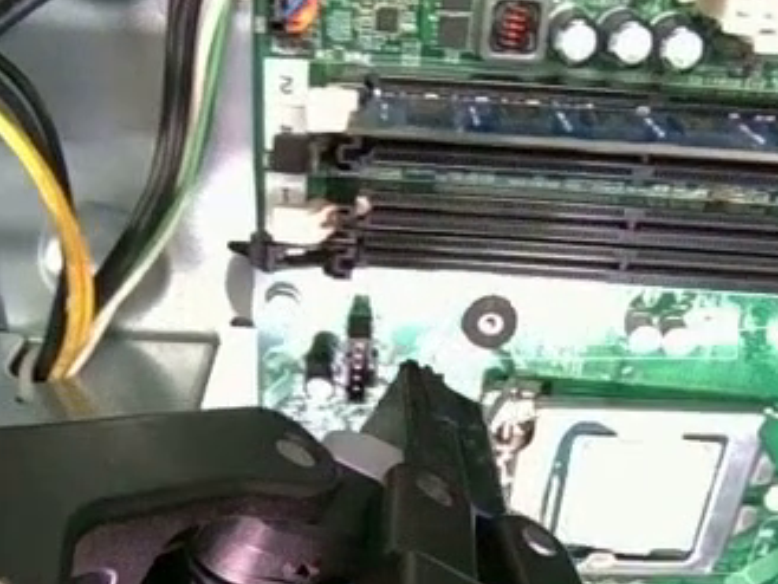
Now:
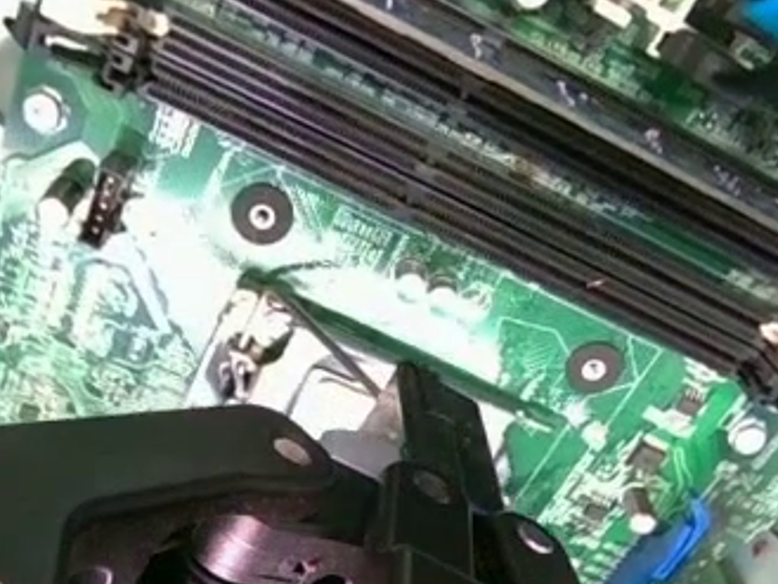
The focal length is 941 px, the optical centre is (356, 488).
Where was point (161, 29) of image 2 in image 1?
[364, 208]
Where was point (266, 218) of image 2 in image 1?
[494, 324]
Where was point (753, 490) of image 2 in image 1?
out of view
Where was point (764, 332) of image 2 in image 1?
out of view
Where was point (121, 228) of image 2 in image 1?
[372, 376]
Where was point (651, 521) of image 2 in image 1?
out of view
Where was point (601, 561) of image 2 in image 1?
out of view
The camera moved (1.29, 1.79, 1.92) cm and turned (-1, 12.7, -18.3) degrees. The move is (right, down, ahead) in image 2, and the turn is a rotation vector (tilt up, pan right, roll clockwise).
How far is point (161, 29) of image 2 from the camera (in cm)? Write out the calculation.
Same point in image 1: (364, 208)
Lens distortion: small
With the camera's turn undone = (364, 208) rotated by (1, -12.7, 18.3) degrees = (249, 170)
Shift in y = 170 − 29 = 141 px
Pixels from centre = 170 − 488 = -318 px
Depth = (focal length × move down − pixels from centre × move ahead) ÷ shift = (941 × 1.79 − (-318) × 1.92) ÷ 141 = (1684.39 − (-610.56)) ÷ 141 = 2294.95 ÷ 141 = 16.3 cm
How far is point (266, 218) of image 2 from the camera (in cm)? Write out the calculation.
Same point in image 1: (494, 324)
Lens distortion: small
With the camera's turn undone = (494, 324) rotated by (1, -12.7, 18.3) degrees = (335, 328)
Shift in y = 328 − 218 = 110 px
Pixels from centre = 328 − 488 = -160 px
Depth = (focal length × move down − pixels from centre × move ahead) ÷ shift = (941 × 1.79 − (-160) × 1.92) ÷ 110 = (1684.39 − (-307.2)) ÷ 110 = 1991.59 ÷ 110 = 18.1 cm
